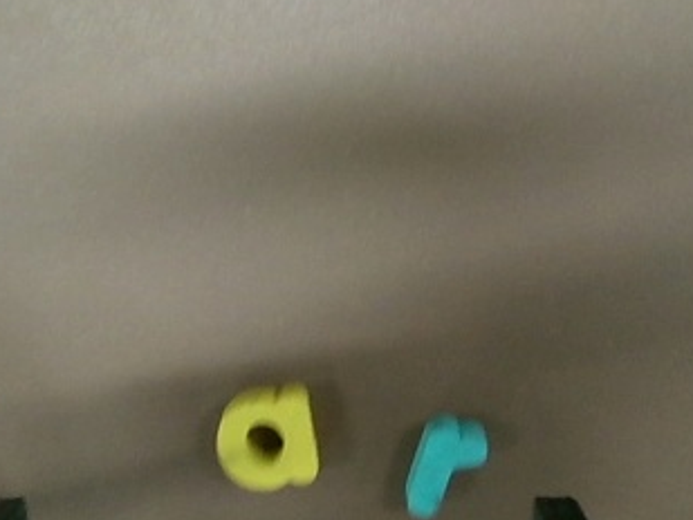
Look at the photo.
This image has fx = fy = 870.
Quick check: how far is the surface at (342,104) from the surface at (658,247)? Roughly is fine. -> About 9 centimetres.
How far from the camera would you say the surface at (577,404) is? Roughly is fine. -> About 23 centimetres.
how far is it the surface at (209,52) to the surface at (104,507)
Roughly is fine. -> About 12 centimetres.
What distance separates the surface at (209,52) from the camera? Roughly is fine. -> About 21 centimetres.
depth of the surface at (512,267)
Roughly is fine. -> About 22 centimetres.
